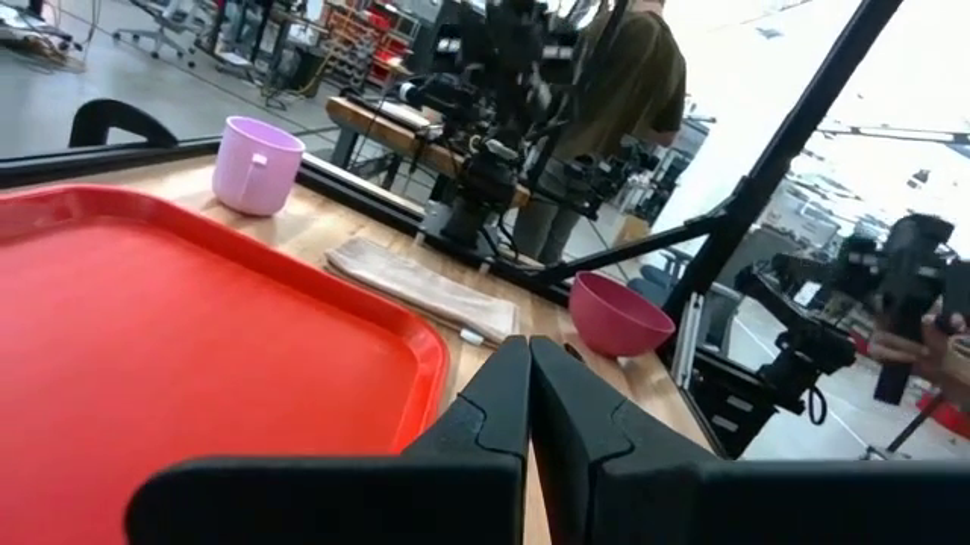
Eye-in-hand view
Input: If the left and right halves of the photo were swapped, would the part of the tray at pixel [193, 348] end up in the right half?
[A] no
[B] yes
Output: B
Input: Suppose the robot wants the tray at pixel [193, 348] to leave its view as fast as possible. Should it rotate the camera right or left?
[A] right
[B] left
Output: A
